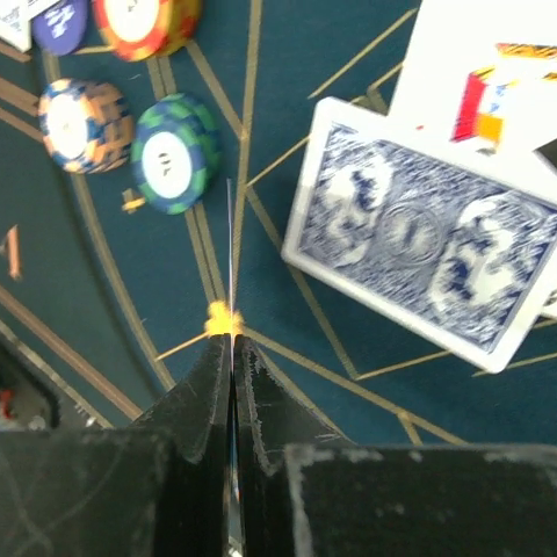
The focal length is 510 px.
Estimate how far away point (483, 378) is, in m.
0.167
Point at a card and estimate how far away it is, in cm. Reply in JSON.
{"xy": [439, 243], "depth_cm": 16.0}
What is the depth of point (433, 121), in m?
0.148
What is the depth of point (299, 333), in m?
0.211
